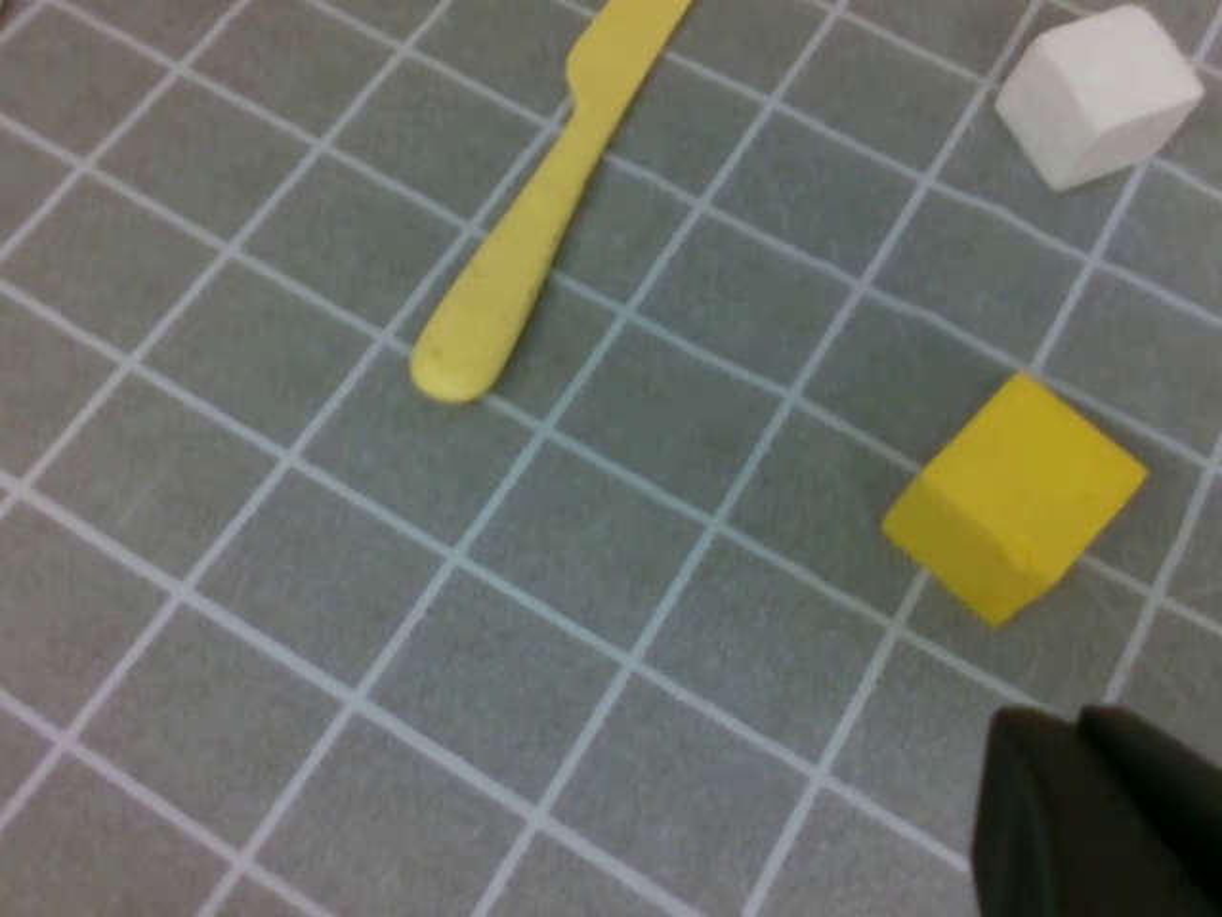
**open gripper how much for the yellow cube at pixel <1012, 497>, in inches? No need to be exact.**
About 2 in.

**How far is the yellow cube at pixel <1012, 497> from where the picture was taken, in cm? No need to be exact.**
It's 24 cm away.

